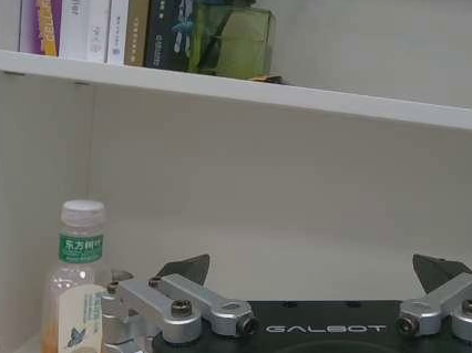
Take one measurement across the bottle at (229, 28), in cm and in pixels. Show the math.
Real span: about 9.4 cm
Edge pixels: (193, 24), (273, 34)
Span in the image = sqrt((273 - 193)^2 + (34 - 24)^2) = 81 px
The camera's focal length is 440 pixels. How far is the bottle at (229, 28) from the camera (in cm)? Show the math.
Depth = focal length * real span / span in the image = 440 * 9.4 / 81 = 51.1 cm
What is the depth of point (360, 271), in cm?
66.1
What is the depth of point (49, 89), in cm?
52.3
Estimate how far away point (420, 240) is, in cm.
65.4
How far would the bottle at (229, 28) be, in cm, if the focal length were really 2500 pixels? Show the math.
Depth = focal length * real span / span in the image = 2500 * 9.4 / 81 = 290.1 cm
